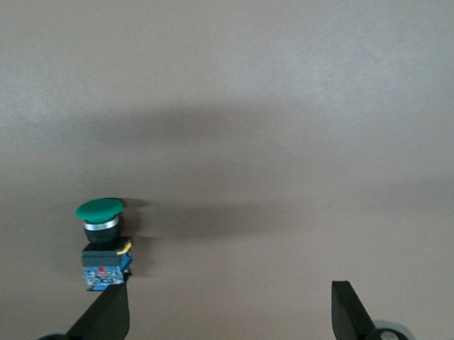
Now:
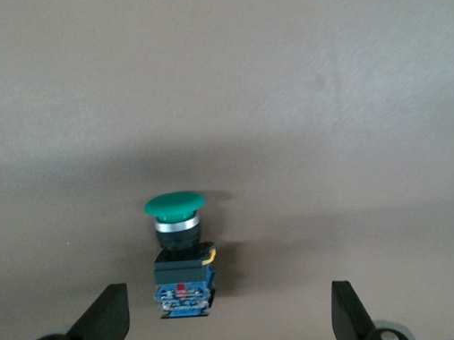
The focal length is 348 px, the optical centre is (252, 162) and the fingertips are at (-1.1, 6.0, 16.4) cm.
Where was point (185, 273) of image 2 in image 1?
[105, 259]
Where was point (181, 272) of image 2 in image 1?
[102, 259]
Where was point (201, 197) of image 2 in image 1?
[121, 205]
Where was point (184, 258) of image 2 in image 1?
[104, 248]
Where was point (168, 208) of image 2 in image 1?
[93, 214]
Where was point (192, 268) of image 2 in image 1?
[109, 257]
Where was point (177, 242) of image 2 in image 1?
[99, 237]
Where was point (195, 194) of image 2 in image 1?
[116, 202]
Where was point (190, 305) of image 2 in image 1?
[108, 282]
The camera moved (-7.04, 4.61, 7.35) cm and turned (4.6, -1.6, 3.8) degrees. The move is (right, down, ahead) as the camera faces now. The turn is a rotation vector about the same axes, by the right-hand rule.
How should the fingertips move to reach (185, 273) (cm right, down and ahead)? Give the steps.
Same point in image 1: (105, 259)
Lens distortion: small
Corrected for the turn = (105, 259) rotated by (-4.6, 1.6, -3.8) degrees = (120, 298)
Shift in x = 120 - 185 = -65 px
Pixels from centre = 120 - 252 = -132 px
Depth = (focal length * move right - pixels from centre * move ahead) / shift = (348 * (-7.04) - (-132) * 7.35) / (-65) = (-2449.92 - (-970.2)) / (-65) = -1479.72 / (-65) = 22.8 cm
Right of the camera = (x - centre x) * depth / focal length = (185 - 252) * 22.8 / 348 = -4.4 cm
Down from the camera = (y - centre y) * depth / focal length = (273 - 162) * 22.8 / 348 = 7.3 cm
From the fingertips = (right, down, depth) - fingertips = (-4.4, 7.3, 22.8) - (-1.1, 6.0, 16.4) = (-3.3, 1.3, 6.4) cm
Would the fingertips close on that exact spot? no
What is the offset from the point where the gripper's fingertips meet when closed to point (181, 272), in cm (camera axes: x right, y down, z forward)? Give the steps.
Same point in image 1: (102, 259)
Lens distortion: small
Corrected for the turn = (102, 259) rotated by (-4.6, 1.6, -3.8) degrees = (117, 298)
Shift in x = 117 - 181 = -64 px
Pixels from centre = 117 - 252 = -135 px
Depth = (focal length * move right - pixels from centre * move ahead) / shift = (348 * (-7.04) - (-135) * 7.35) / (-64) = (-2449.92 - (-992.25)) / (-64) = -1457.67 / (-64) = 22.8 cm
Right of the camera = (x - centre x) * depth / focal length = (181 - 252) * 22.8 / 348 = -4.7 cm
Down from the camera = (y - centre y) * depth / focal length = (272 - 162) * 22.8 / 348 = 7.2 cm
From the fingertips = (right, down, depth) - fingertips = (-4.7, 7.2, 22.8) - (-1.1, 6.0, 16.4) = (-3.6, 1.2, 6.4) cm
Would the fingertips close on that exact spot? no
